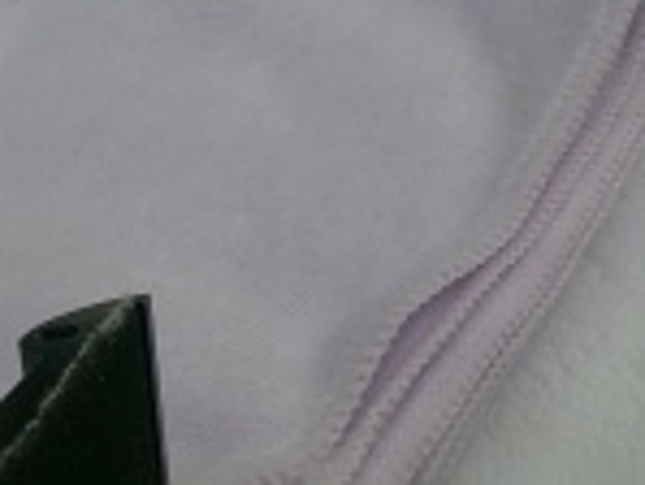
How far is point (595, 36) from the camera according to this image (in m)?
0.18

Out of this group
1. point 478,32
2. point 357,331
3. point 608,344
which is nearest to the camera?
point 357,331

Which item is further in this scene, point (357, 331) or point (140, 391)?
point (357, 331)

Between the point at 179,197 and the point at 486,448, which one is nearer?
the point at 486,448

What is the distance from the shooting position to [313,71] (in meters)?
0.20

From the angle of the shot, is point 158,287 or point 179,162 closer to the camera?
point 158,287

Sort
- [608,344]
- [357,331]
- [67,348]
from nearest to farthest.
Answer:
[67,348]
[357,331]
[608,344]

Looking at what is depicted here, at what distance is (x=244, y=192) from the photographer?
18.3 centimetres

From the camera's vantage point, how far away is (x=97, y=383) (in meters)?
0.09

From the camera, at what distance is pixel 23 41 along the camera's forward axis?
214 mm

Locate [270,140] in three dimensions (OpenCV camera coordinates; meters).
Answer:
(-0.010, -0.020, 0.191)

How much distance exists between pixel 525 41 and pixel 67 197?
95 millimetres

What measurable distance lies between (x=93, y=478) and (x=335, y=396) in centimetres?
5.7

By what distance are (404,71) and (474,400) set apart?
7.4 cm

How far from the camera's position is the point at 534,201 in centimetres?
16.4

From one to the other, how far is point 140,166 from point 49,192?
0.02 meters

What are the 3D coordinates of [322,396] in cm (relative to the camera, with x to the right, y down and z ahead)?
(0.0, 2.3, 13.9)

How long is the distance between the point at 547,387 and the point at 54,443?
0.11 meters

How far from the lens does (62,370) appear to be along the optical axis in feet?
0.27

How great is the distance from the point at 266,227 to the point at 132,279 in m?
0.03

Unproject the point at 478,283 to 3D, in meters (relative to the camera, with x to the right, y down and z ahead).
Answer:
(0.026, 0.007, 0.152)

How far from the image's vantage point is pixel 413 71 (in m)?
0.20

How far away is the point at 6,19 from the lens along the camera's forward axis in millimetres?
218
